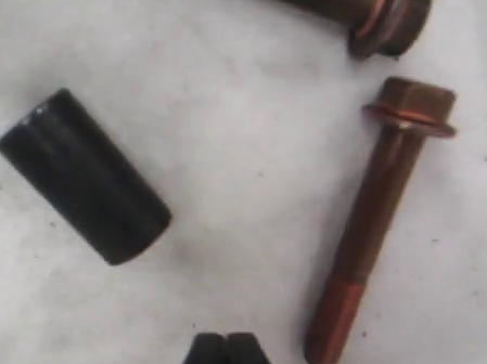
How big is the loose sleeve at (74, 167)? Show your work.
True span ≈ 3.6 cm
Edge pixels: (28, 115), (147, 247)
Apparent span = √((147 − 28)² + (247 − 115)²) = 178 px
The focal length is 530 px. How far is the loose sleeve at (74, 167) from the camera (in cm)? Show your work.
Depth = focal length × true span / apparent span = 530 × 3.6 / 178 = 10.7 cm
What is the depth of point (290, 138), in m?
0.13
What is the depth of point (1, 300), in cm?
13.0
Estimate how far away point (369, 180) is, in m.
0.13
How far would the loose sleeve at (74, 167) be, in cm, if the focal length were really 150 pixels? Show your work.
Depth = focal length × true span / apparent span = 150 × 3.6 / 178 = 3.0 cm
